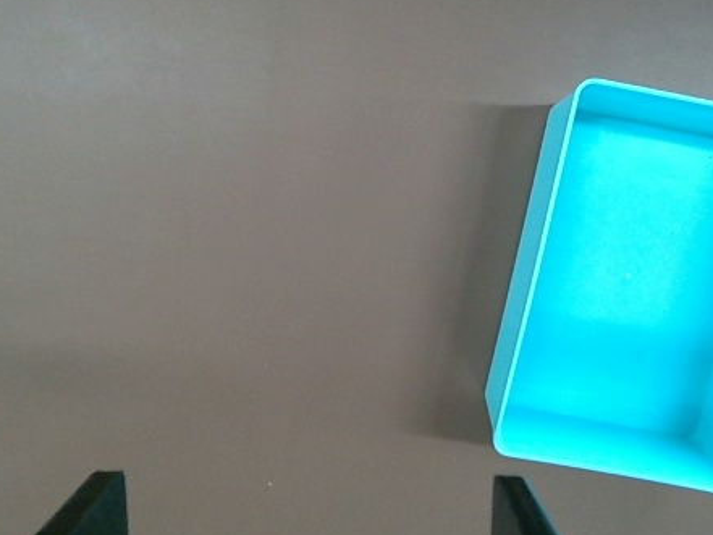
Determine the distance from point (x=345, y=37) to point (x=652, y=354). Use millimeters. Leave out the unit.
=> 431
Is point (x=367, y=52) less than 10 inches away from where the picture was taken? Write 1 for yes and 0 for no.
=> 0
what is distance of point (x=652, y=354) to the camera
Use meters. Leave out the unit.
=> 0.623
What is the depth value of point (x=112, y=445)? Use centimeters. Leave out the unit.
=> 65.2
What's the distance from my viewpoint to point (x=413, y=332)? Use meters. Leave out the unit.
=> 0.626
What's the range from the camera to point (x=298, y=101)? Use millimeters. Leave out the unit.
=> 591
